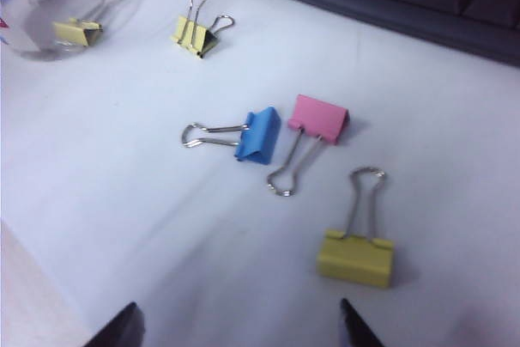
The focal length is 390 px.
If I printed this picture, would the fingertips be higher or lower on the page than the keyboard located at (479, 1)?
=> lower
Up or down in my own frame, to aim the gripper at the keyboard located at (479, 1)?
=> up
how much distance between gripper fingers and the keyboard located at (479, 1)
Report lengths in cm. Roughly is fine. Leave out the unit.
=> 17
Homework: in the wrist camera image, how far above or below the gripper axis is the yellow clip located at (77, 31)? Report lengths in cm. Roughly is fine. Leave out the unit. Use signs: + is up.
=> +2
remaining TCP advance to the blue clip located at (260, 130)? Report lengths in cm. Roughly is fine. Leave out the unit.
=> 10
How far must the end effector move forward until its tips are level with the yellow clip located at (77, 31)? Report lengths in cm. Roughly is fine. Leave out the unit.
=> 18
